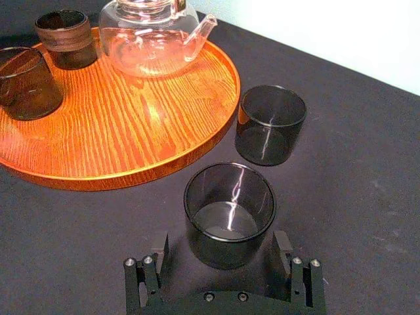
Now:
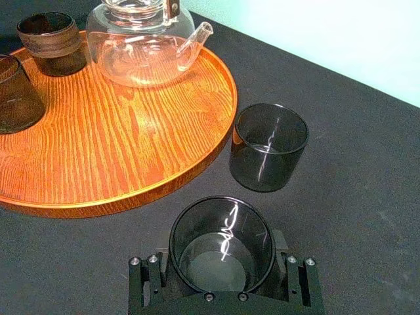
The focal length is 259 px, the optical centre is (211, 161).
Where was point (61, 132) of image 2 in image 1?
[79, 117]
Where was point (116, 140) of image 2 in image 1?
[130, 124]
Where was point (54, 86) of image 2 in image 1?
[68, 78]
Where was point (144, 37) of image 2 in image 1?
[153, 31]
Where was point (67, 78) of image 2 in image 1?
[80, 71]
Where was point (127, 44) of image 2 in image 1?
[137, 37]
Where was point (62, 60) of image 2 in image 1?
[76, 54]
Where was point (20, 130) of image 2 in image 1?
[42, 117]
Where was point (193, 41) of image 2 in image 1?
[198, 33]
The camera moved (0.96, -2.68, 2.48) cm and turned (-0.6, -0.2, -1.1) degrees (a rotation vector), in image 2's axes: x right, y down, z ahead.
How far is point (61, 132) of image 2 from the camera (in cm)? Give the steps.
In image 1: (79, 117)
Lens distortion: small
Without the rotation = (79, 117) rotated by (0.6, 0.2, 1.1) degrees = (81, 112)
Shift in x = 81 - 61 = 20 px
Pixels from centre = 81 - 211 = -130 px
Depth = (focal length · move right - pixels from centre · move ahead) / shift = (259 · 0.96 - (-130) · 2.48) / 20 = (248.64 - (-322.4)) / 20 = 571.04 / 20 = 28.6 cm
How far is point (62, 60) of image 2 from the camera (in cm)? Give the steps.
In image 1: (76, 54)
Lens distortion: small
Without the rotation = (76, 54) rotated by (0.6, 0.2, 1.1) degrees = (79, 48)
Shift in x = 79 - 62 = 17 px
Pixels from centre = 79 - 211 = -132 px
Depth = (focal length · move right - pixels from centre · move ahead) / shift = (259 · 0.96 - (-132) · 2.48) / 17 = (248.64 - (-327.36)) / 17 = 576 / 17 = 33.9 cm
